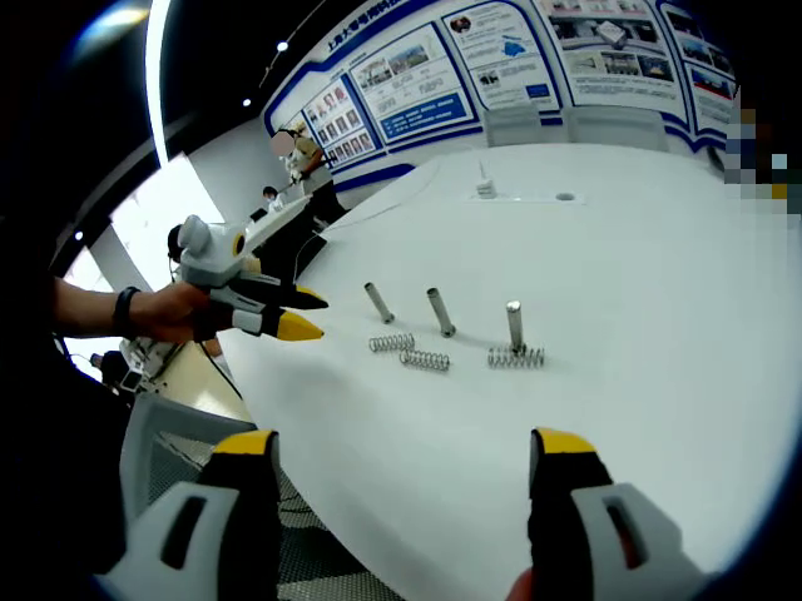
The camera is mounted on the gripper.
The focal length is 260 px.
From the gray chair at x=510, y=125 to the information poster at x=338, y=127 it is 2203 millimeters.
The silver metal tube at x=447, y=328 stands 56 millimeters high.
